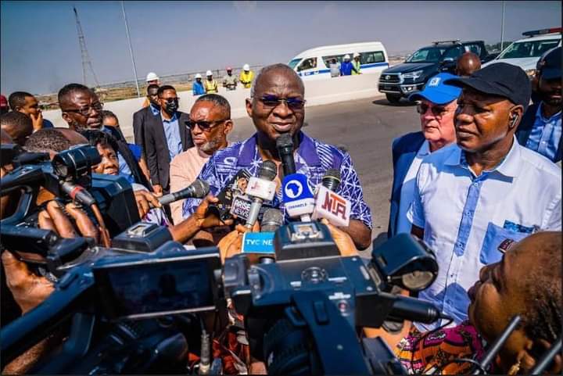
Query: How big is the man's eyeglasses at (x=279, y=100) along its longest side?
[a] 2.2 feet [b] 1.3 feet [c] 0.8 feet [d] 0.5 feet
Result: [d] 0.5 feet
Query: What's the length of the vector from the blue cap at (x=438, y=91) to the man's eyeglasses at (x=279, y=100)?
[a] 0.5 feet [b] 4.7 feet [c] 2.3 feet [d] 1.1 feet
Result: [c] 2.3 feet
Query: Who's closer to the camera, the microphone at (x=260, y=190) or the man's eyeglasses at (x=279, y=100)?
[a] the microphone [b] the man's eyeglasses
Result: [a] the microphone
Query: How far away from the viewer does the blue cap at (x=438, y=91) sit?
[a] 2.9 feet [b] 4.2 feet [c] 8.4 feet [d] 5.9 feet
Result: [d] 5.9 feet
